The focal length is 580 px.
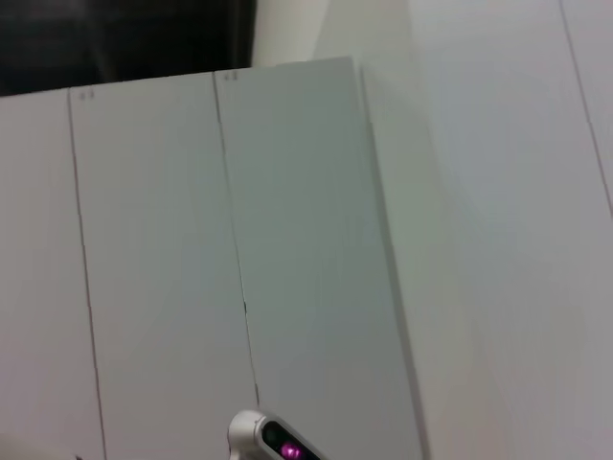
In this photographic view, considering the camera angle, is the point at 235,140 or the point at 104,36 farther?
the point at 104,36

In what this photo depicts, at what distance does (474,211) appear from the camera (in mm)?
883

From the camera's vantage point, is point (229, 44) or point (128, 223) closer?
point (128, 223)

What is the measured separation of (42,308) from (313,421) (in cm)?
72.4

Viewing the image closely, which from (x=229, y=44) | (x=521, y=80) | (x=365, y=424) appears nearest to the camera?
(x=521, y=80)

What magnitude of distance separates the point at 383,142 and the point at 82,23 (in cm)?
350.1

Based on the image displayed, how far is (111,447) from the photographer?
4.555 feet

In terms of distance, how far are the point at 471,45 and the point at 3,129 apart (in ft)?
4.051

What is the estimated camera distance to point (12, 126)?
4.970 feet

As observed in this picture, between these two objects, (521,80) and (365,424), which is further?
(365,424)

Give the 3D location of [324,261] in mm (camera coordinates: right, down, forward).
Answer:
(28, 72, 1437)

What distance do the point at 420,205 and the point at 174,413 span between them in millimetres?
767

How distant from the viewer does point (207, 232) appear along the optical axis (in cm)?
146.3

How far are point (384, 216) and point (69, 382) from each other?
870 millimetres

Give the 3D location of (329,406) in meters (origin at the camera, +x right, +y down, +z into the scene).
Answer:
(0.040, 0.414, 1.381)

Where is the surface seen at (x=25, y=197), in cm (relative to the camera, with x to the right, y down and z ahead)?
(-73.2, -8.8, 149.0)

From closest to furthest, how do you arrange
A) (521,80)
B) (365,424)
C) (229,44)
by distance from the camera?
(521,80)
(365,424)
(229,44)

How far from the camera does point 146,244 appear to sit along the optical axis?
1464 mm

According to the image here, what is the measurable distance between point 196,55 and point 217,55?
0.164 m

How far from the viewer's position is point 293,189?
1.472 meters

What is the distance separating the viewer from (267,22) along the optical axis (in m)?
2.884

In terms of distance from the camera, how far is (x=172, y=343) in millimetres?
1423

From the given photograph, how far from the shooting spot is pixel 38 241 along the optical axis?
4.842 feet
